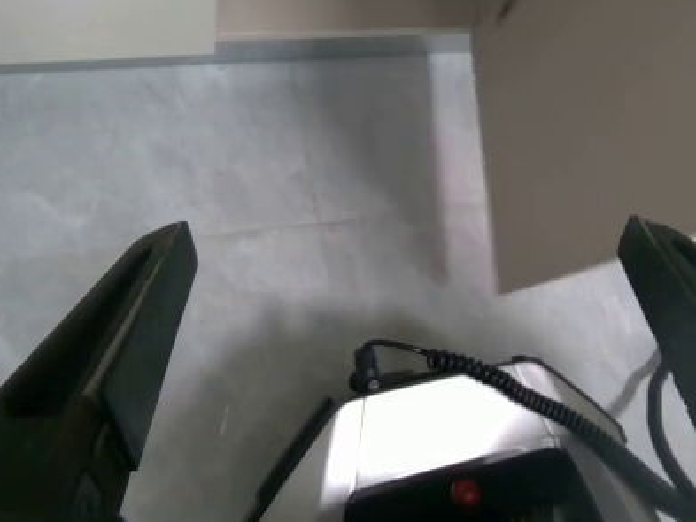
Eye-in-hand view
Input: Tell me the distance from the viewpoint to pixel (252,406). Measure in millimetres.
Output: 797 mm
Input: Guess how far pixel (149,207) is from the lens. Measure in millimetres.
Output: 821 mm
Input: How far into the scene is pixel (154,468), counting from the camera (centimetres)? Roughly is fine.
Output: 75 cm
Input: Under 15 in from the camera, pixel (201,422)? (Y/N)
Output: N
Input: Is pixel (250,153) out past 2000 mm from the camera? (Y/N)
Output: N
